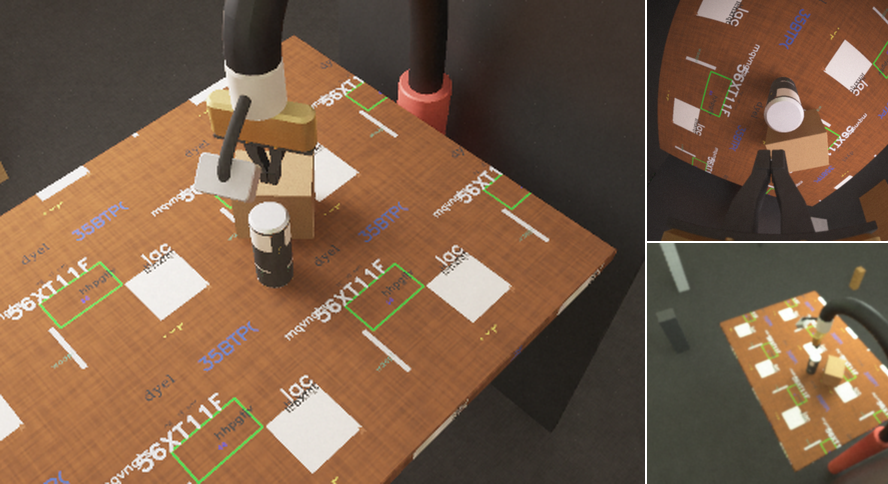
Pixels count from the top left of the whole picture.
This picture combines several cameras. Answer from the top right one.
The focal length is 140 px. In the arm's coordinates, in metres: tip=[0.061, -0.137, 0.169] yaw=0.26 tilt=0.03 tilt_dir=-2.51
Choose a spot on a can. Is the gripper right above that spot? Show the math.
Can: pixel (783, 106)
Spot straight below the gripper: (775, 113)
Error right in the picture ≈ 0.011 m
Error up in the picture ≈ 0.009 m
Picture right, in the arm's axes = (cos(yaw), sin(yaw)) = (cos(0.26), sin(0.26)) = (0.966, 0.257)
Picture up, in the arm's axes = (-sin(yaw), cos(yaw)) = (-0.257, 0.966)
Move = error right × picture right + error up × picture up = 0.011 × (0.966, 0.257) + 0.009 × (-0.257, 0.966) = (0.008, 0.012) m
Target = tip + move = (0.061, -0.137) + (0.008, 0.012) = (0.069, -0.125) m
Length of the move = √(0.008² + 0.012²) = 0.014 m
Lined up (within 0.02 m)? 0.014 < 0.02, so yes
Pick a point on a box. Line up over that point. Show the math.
Box: pixel (802, 143)
Spot straight below the gripper: (775, 113)
Error right in the picture ≈ 0.045 m
Error up in the picture ≈ -0.076 m
Picture right, in the arm's axes = (cos(yaw), sin(yaw)) = (cos(0.26), sin(0.26)) = (0.966, 0.257)
Picture up, in the arm's axes = (-sin(yaw), cos(yaw)) = (-0.257, 0.966)
Move = error right × picture right + error up × picture up = 0.045 × (0.966, 0.257) + (-0.076) × (-0.257, 0.966) = (0.063, -0.062) m
Target = tip + move = (0.061, -0.137) + (0.063, -0.062) = (0.124, -0.199) m
Length of the move = √(0.063² + (-0.062)²) = 0.088 m
Lined up before the move (within 0.02 m)? 0.088 ≥ 0.02, so no
